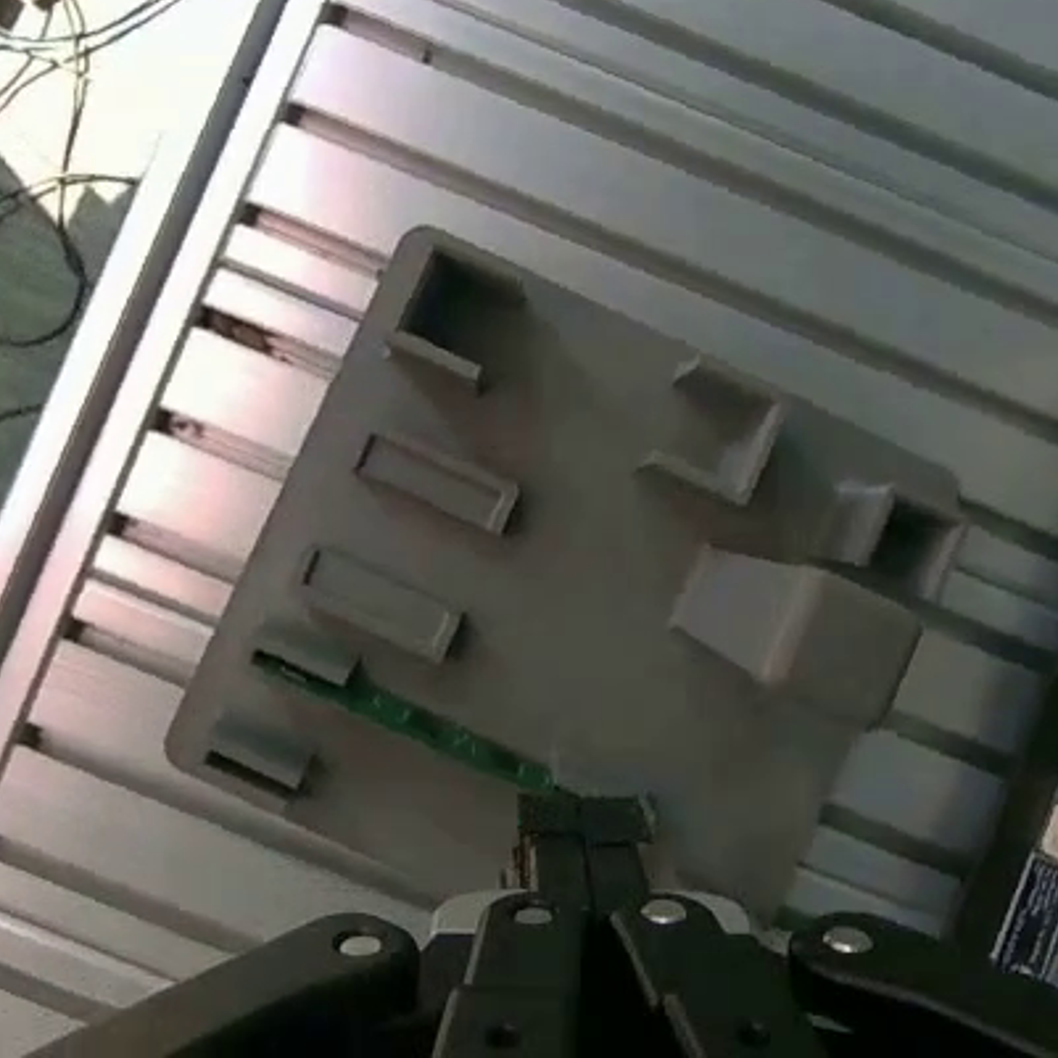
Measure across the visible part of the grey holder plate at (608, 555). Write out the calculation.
Actual size ≈ 21.7 cm
Opposite edges: (282, 489), (843, 753)
Apparent size = √((843 - 282)² + (753 - 489)²) = 620 px
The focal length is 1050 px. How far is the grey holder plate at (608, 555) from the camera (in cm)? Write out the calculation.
Distance = focal length · actual size / apparent size = 1050 · 21.7 / 620 = 36.8 cm
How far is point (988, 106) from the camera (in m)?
0.380
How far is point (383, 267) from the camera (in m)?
0.376
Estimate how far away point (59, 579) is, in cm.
36.5
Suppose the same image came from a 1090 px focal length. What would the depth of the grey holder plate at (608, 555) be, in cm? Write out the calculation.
Distance = focal length · actual size / apparent size = 1090 · 21.7 / 620 = 38.1 cm
